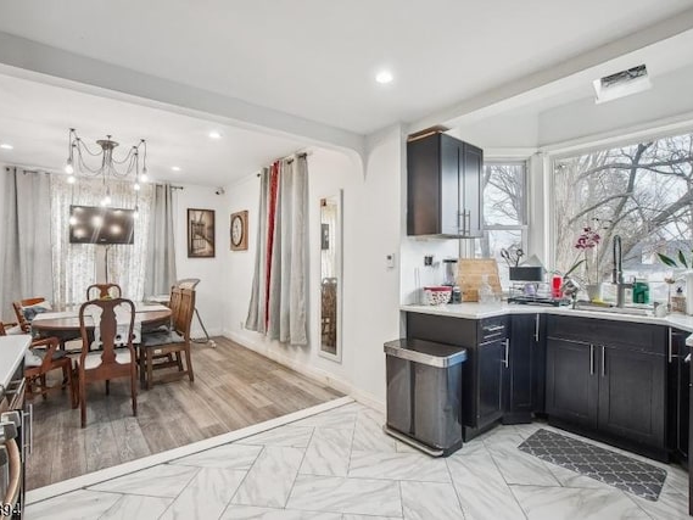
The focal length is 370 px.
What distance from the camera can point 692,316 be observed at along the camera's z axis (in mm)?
2522

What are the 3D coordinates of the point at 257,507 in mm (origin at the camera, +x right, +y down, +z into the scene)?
(-471, 1308, 1966)

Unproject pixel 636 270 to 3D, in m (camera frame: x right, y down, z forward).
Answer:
(2.40, 0.09, 3.10)

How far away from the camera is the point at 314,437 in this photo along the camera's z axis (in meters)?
2.73

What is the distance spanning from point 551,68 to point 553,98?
1.21 meters

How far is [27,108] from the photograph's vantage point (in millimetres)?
2942

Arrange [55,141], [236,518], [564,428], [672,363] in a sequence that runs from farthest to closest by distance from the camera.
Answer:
[55,141]
[564,428]
[672,363]
[236,518]

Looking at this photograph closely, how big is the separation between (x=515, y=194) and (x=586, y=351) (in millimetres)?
1671

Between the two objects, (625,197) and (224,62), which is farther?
(625,197)

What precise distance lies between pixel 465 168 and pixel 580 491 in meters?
2.36

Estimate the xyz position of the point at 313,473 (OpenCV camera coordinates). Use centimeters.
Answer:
(-20, 131, 228)

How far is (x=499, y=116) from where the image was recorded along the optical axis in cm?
363

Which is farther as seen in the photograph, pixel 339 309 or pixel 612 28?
pixel 339 309

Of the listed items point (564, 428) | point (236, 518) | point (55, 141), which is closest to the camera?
point (236, 518)

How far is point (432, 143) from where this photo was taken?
296 cm

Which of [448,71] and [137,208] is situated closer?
[448,71]

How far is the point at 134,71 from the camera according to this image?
7.42ft

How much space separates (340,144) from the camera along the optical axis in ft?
10.8

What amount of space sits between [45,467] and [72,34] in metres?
2.53

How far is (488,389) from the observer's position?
8.85 ft

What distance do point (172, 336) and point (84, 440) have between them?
1.38m

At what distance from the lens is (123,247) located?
535cm

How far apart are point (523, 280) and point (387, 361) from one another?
1.41 meters
